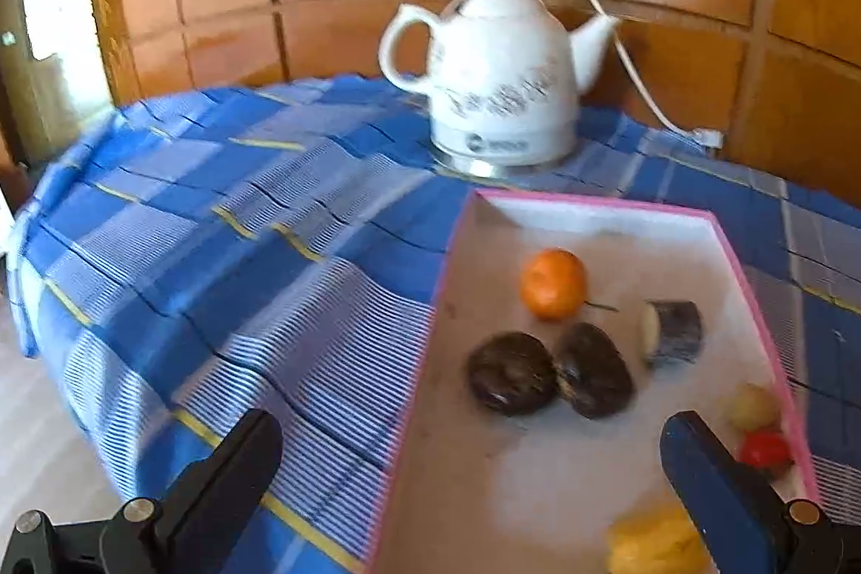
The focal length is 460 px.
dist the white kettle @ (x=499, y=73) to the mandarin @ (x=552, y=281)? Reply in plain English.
roughly 21.4 cm

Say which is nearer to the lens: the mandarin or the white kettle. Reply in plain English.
That would be the mandarin.

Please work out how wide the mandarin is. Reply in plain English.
4.0 cm or so.

